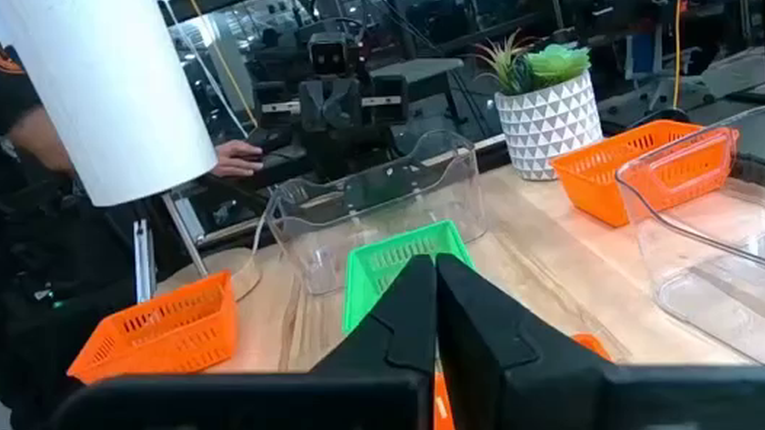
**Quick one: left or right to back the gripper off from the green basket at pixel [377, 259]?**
right

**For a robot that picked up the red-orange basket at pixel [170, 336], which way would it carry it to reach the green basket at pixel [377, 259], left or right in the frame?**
right

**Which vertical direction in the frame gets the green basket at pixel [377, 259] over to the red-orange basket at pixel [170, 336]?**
down

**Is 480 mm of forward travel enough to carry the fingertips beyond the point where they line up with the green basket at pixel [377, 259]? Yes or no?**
yes

